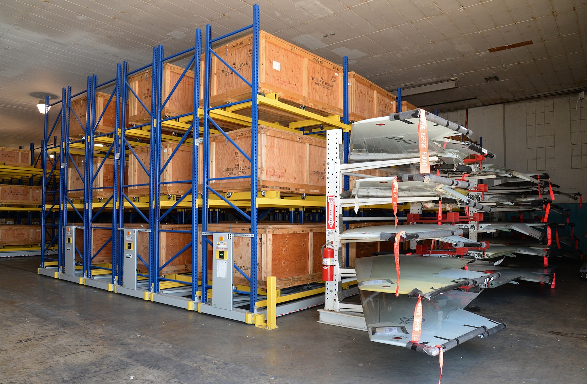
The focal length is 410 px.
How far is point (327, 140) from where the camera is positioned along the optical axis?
657 cm

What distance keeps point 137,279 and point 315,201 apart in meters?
4.60

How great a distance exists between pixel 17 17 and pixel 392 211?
36.8 ft

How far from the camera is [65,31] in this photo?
984 centimetres

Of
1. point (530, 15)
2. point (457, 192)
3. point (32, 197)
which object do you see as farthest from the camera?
point (32, 197)

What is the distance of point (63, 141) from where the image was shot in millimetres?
11875

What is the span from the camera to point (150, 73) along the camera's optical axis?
9.18m

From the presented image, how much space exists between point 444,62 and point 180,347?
34.4ft

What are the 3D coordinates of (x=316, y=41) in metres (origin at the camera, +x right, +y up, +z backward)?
(0.58, 3.87, -10.45)

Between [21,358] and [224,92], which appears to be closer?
[21,358]

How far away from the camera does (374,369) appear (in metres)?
4.73

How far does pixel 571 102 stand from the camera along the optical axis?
14852mm

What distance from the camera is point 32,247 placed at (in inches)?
728

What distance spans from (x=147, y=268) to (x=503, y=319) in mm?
7282

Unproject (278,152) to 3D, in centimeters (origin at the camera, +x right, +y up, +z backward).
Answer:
(-26, 70, -716)

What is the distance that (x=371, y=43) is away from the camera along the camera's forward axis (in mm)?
10555

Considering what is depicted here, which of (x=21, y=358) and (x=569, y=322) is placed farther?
(x=569, y=322)

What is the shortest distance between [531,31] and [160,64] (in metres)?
8.78

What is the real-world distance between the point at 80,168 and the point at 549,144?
636 inches

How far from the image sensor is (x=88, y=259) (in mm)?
10461

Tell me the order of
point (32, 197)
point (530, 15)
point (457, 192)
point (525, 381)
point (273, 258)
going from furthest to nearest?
point (32, 197) > point (530, 15) > point (273, 258) > point (457, 192) > point (525, 381)

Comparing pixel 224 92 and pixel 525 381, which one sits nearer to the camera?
pixel 525 381

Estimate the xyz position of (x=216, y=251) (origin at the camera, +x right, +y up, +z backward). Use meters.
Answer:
(-1.34, -1.05, -7.13)
